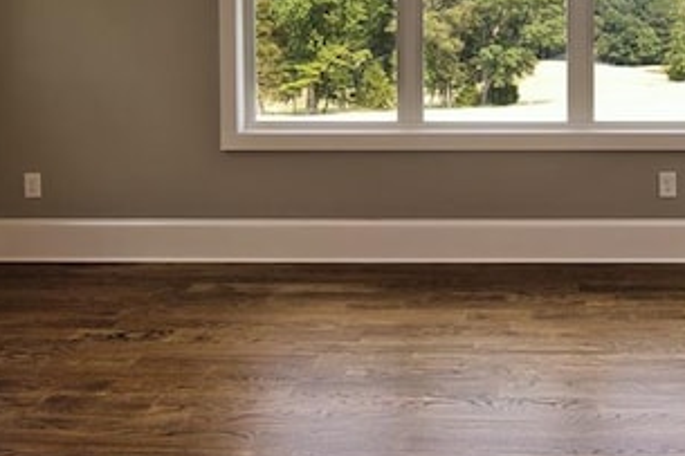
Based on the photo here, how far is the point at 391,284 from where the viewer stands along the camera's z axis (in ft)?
17.8

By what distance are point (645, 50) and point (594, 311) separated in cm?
153

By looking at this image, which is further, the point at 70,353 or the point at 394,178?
the point at 394,178

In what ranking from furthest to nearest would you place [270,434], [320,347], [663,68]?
[663,68], [320,347], [270,434]

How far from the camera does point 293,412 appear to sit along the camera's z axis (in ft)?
12.2

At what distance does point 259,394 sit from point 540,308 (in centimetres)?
144

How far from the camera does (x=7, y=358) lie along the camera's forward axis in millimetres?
4423

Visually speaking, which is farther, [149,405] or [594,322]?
[594,322]

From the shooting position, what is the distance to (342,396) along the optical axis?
3.86 m

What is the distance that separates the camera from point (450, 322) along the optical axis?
4.74m

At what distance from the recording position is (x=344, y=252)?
594cm

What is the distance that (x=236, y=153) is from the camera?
5.98 meters

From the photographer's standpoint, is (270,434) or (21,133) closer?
(270,434)

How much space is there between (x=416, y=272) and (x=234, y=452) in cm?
235

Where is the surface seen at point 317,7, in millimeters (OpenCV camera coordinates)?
(-119, -1053, 5924)

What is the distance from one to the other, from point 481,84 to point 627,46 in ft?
2.36

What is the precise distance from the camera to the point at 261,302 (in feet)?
16.9

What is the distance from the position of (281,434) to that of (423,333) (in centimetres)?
117

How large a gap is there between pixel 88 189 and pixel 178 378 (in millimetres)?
2204

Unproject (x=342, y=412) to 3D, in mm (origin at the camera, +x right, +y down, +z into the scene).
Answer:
(4, 538, 3710)

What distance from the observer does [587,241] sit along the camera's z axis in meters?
5.78

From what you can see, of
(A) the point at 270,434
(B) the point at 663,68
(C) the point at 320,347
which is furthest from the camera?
(B) the point at 663,68

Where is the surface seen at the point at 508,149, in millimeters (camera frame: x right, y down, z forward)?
(781, -368, 5788)
